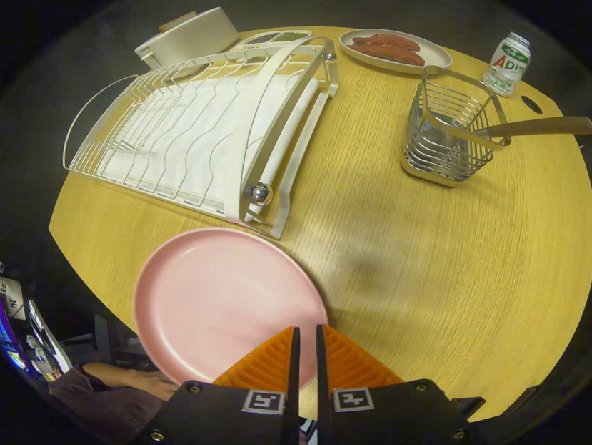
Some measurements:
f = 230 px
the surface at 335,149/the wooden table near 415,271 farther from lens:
surface at 335,149
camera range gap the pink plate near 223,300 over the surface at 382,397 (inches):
5.8
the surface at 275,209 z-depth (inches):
8.8
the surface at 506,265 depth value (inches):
6.5
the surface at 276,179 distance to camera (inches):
9.2
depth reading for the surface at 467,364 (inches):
5.5
